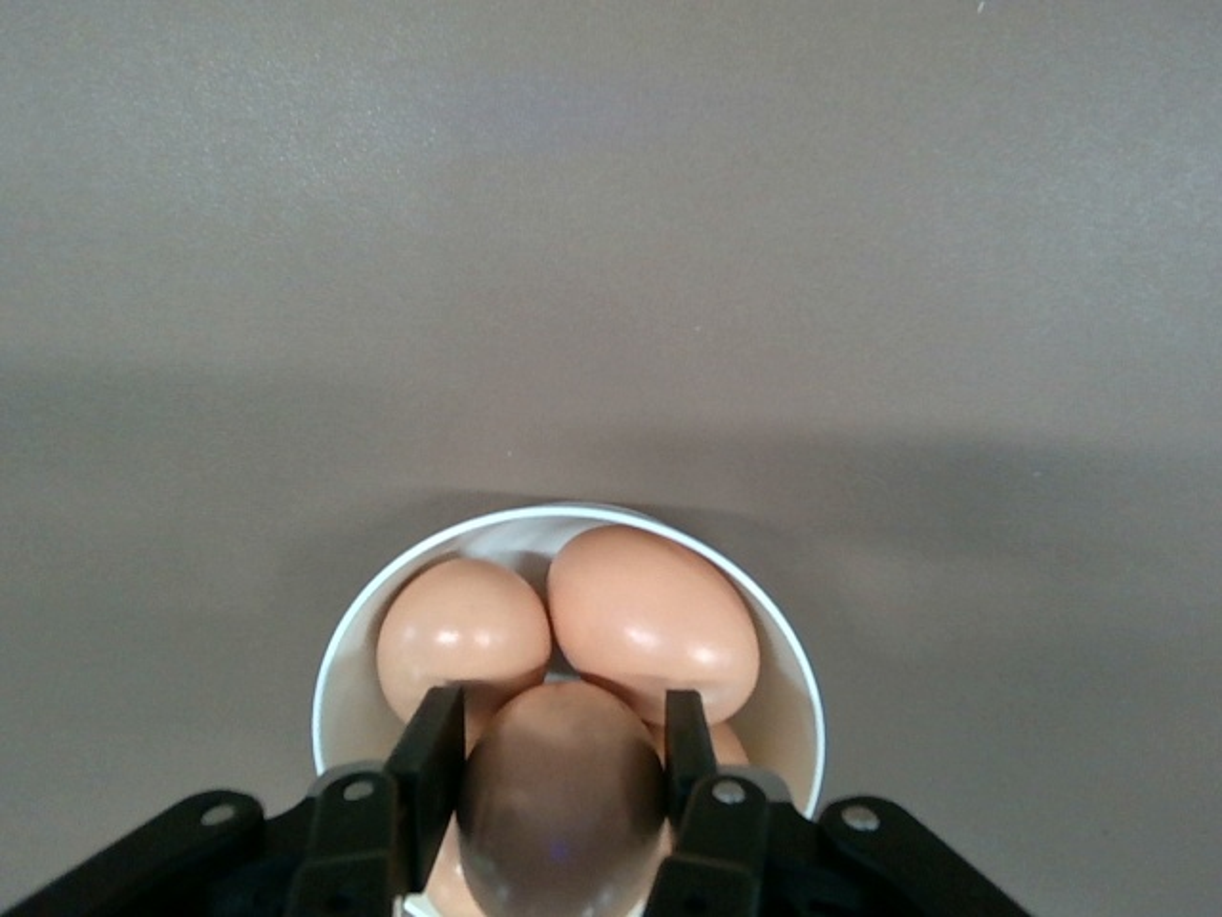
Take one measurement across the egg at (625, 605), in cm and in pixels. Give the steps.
Physical size ~ 5.5 cm
Opposite edges: (555, 558), (751, 690)
Apparent size = sqrt((751 - 555)**2 + (690 - 558)**2) = 236 px
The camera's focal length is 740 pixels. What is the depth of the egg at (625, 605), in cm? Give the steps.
Distance from the camera = focal length * physical size / apparent size = 740 * 5.5 / 236 = 17.2 cm
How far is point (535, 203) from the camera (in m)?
0.190
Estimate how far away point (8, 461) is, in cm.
20.7
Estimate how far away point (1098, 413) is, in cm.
19.8
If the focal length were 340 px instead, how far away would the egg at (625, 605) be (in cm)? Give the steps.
Distance from the camera = focal length * physical size / apparent size = 340 * 5.5 / 236 = 7.9 cm
